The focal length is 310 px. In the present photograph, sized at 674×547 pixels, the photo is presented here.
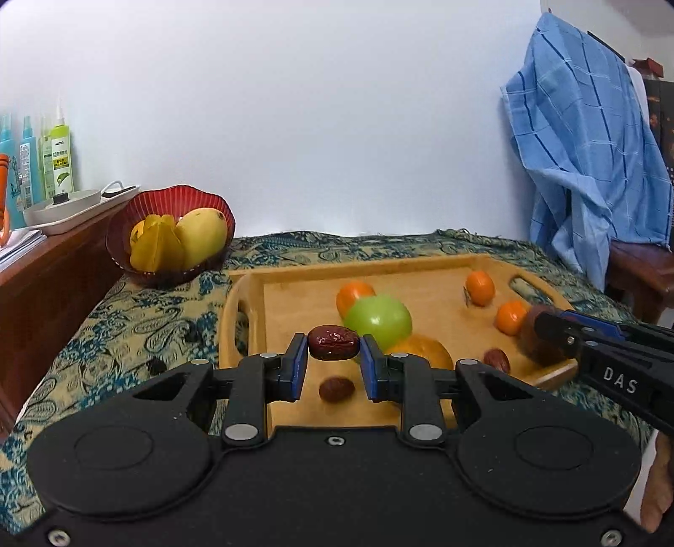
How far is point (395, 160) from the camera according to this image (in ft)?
2.240

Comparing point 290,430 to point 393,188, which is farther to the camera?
point 393,188

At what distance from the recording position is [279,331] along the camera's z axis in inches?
12.00

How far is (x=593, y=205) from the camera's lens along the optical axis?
51.1 cm

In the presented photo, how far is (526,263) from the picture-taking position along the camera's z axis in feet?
1.718

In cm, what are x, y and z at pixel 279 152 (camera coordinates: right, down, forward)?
(-11.9, -24.5, 64.1)

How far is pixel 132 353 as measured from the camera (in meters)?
0.270

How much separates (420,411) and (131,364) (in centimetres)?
29.7

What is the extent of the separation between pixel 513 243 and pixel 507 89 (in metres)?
0.385

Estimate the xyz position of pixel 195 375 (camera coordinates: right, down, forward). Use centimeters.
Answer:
(-4.2, 3.3, 8.4)

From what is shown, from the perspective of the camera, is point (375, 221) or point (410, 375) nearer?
point (410, 375)

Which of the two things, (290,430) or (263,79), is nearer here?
(290,430)

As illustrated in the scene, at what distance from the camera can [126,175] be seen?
0.598 m

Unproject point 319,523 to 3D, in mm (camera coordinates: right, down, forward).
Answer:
(-2, 41, 37)

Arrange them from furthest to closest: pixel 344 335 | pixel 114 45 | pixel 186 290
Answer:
pixel 114 45, pixel 186 290, pixel 344 335

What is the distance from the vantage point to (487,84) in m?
0.628

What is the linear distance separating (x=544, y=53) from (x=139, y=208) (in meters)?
1.006

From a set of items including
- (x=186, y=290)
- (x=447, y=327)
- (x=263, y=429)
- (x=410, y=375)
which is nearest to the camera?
(x=263, y=429)

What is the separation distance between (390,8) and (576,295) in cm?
70.1

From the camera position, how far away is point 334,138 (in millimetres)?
646

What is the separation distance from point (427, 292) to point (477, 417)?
1.069 feet

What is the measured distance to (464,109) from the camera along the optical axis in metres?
0.652

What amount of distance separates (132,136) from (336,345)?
0.707 metres
